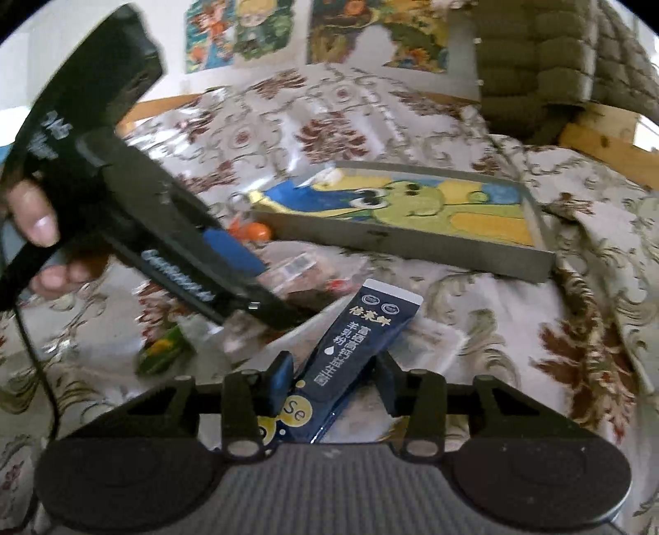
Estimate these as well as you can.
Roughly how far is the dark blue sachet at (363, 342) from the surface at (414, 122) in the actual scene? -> 610 millimetres
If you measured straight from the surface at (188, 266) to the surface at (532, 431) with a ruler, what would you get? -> 122 millimetres
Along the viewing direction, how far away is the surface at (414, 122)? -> 592 millimetres
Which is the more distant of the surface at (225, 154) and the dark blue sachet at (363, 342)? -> The surface at (225, 154)
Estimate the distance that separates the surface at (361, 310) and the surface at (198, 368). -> 120 millimetres
